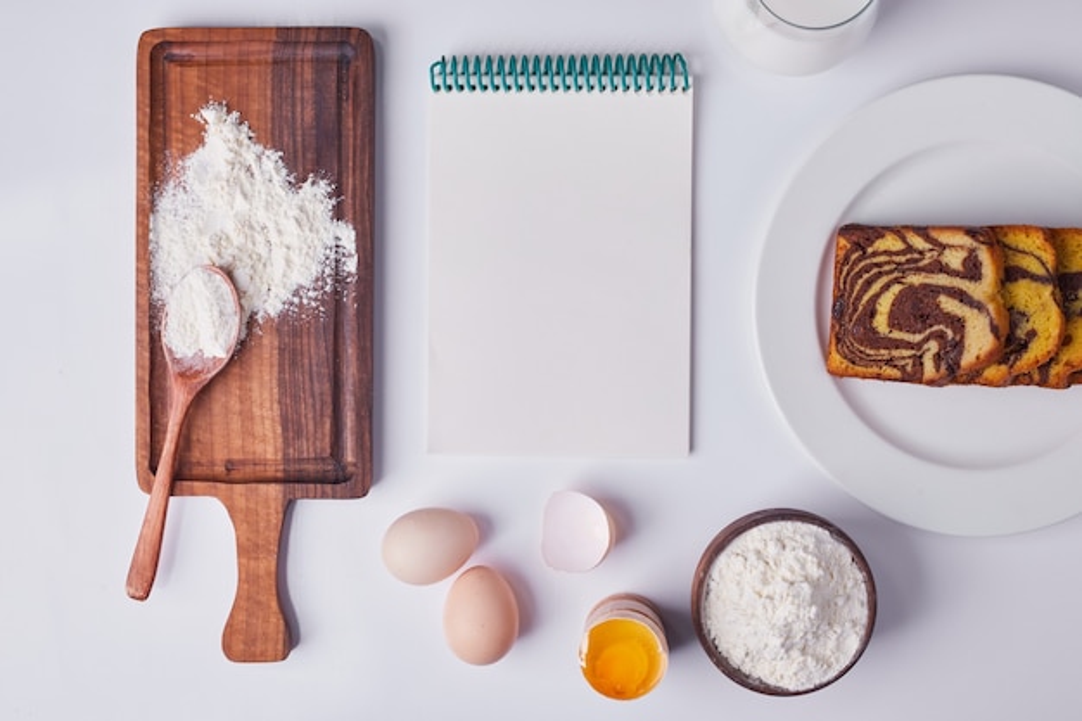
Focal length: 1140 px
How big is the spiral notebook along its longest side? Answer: about 21.9 centimetres
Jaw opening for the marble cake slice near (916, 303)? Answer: about 9.0 centimetres
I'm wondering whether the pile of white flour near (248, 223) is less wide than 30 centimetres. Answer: yes
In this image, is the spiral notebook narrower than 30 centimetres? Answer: yes
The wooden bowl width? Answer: about 9.7 centimetres
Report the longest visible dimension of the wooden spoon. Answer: about 18.5 centimetres
